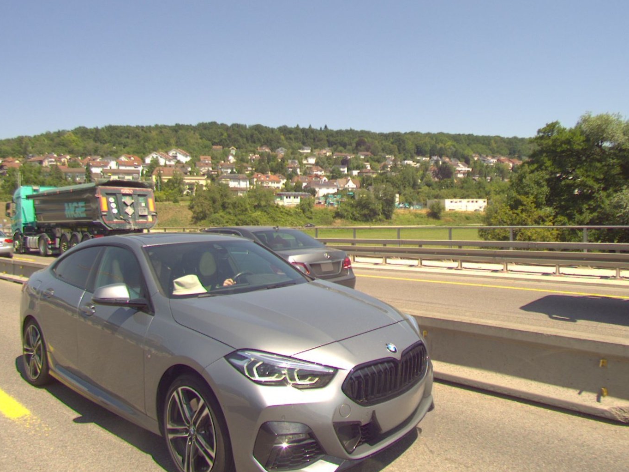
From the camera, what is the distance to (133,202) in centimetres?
1952

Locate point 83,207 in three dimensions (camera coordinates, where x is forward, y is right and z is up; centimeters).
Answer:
(1984, -984, 120)

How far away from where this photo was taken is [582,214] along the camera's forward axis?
149 ft

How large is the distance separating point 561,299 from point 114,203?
657 inches

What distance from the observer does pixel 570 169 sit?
44.8 metres

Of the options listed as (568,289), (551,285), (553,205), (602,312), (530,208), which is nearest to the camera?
(602,312)

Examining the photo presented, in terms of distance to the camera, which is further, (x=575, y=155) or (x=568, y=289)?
(x=575, y=155)

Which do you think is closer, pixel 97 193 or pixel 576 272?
pixel 576 272

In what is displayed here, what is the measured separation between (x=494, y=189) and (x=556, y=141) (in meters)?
8.13

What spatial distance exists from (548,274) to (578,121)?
4440 centimetres

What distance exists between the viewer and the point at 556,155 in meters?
47.3

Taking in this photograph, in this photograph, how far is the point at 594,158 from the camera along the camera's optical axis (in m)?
47.0

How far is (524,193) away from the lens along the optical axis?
44.3m

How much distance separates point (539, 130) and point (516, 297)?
45.2 metres

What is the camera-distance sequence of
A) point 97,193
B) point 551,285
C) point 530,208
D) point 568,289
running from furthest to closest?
1. point 530,208
2. point 97,193
3. point 551,285
4. point 568,289

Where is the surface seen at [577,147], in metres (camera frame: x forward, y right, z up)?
(43.86, 25.44, 8.35)

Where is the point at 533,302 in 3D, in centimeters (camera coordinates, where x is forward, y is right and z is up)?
(838, 401, -117)

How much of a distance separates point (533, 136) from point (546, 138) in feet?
7.78

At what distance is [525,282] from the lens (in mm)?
11218

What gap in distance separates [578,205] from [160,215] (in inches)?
1602

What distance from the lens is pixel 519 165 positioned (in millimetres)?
50193

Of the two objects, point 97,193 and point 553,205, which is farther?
point 553,205

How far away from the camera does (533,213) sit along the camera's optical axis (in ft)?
139
